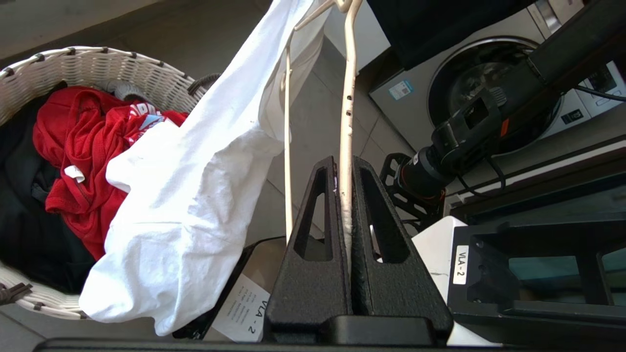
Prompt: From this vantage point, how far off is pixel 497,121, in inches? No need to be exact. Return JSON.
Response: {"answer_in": 18}

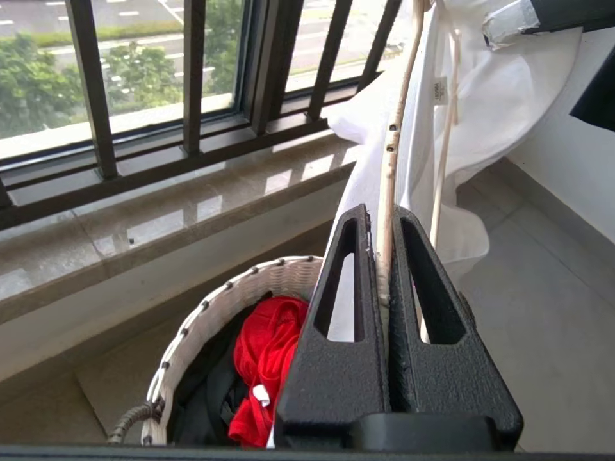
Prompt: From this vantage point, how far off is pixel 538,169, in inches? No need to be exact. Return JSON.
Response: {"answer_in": 51}

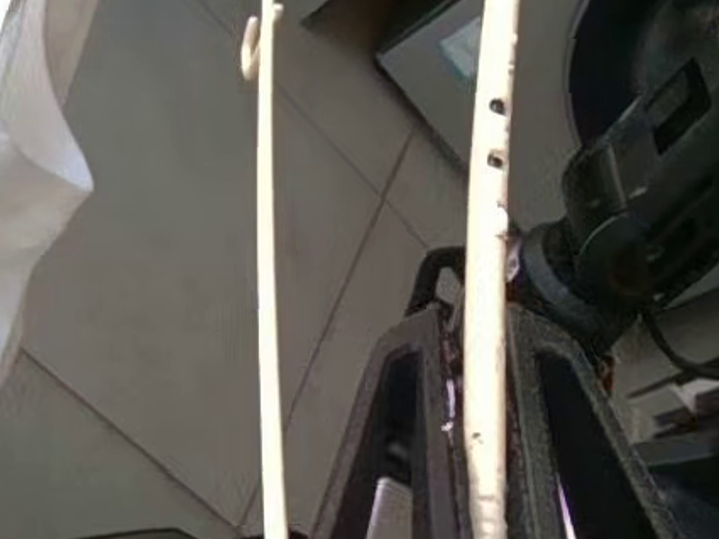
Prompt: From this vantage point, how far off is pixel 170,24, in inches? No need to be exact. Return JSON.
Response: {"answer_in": 53}

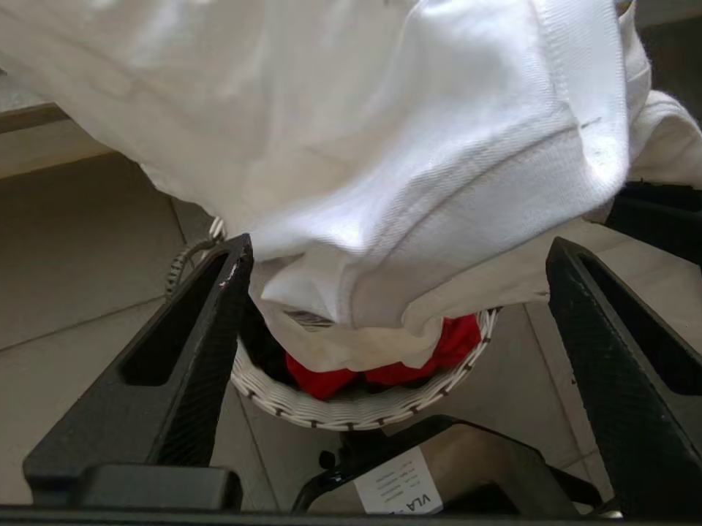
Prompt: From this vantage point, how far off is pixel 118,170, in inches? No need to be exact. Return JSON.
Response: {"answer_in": 34}

